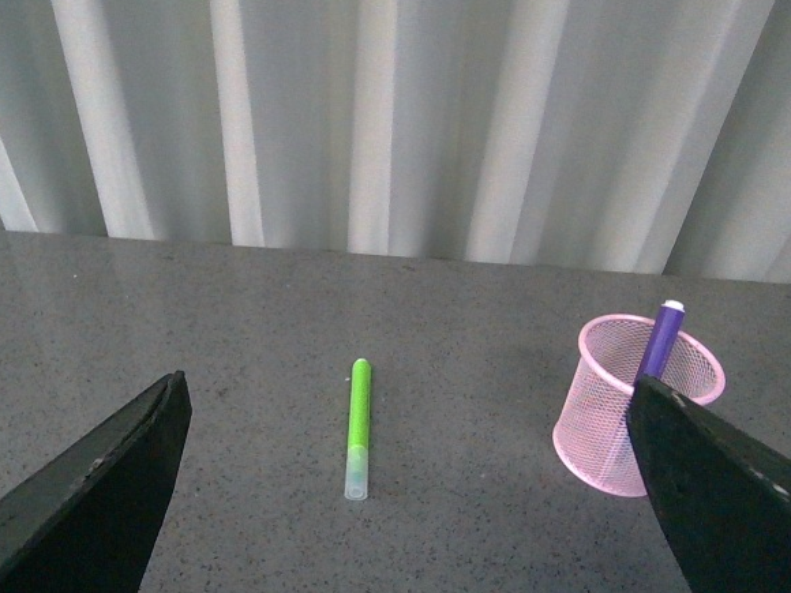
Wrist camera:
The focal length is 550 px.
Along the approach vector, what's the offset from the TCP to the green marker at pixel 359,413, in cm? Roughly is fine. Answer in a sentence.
The forward offset of the green marker at pixel 359,413 from the gripper's fingertips along the gripper's axis is 24 centimeters.
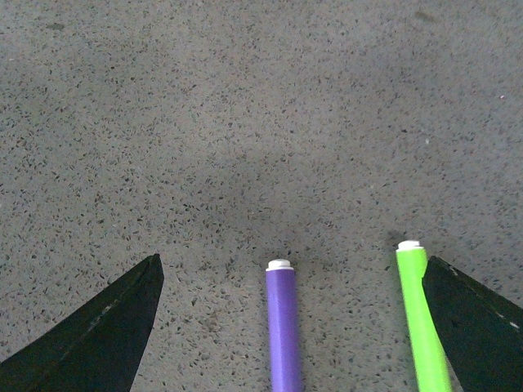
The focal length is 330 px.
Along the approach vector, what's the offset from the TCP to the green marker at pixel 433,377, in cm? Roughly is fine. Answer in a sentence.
The forward offset of the green marker at pixel 433,377 from the gripper's fingertips along the gripper's axis is 2 centimeters.
